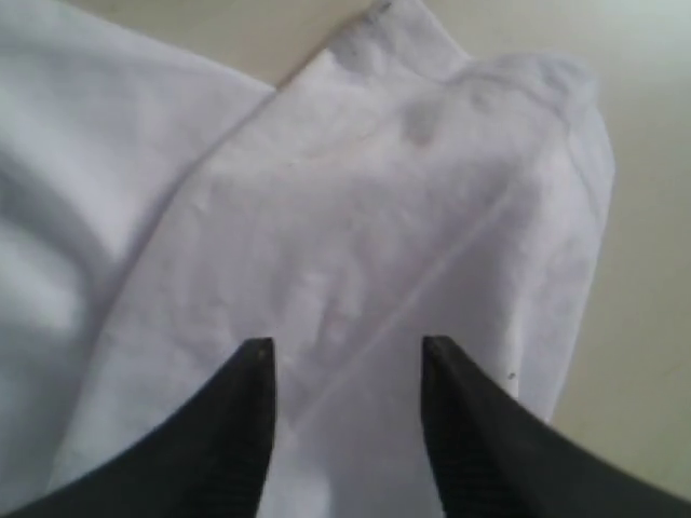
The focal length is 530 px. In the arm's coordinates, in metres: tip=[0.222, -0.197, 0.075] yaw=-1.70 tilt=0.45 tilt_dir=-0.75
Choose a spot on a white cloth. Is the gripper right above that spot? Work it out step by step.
White cloth: pixel (416, 193)
Spot straight below the gripper: (287, 318)
Error right in the image ≈ 0.052 m
Error up in the image ≈ 0.049 m
Image right, in the arm's axes = (cos(yaw), sin(yaw)) = (cos(-1.70), sin(-1.70)) = (-0.129, -0.992)
Image up, in the arm's axes = (-sin(yaw), cos(yaw)) = (0.992, -0.129)
Move = error right × image right + error up × image up = 0.052 × (-0.129, -0.992) + 0.049 × (0.992, -0.129) = (0.042, -0.058) m
Target = tip + move = (0.222, -0.197) + (0.042, -0.058) = (0.264, -0.255) m
Distance to move = √(0.042² + (-0.058)²) = 0.072 m
Lined up (within 0.02 m)? 0.072 ≥ 0.02, so no
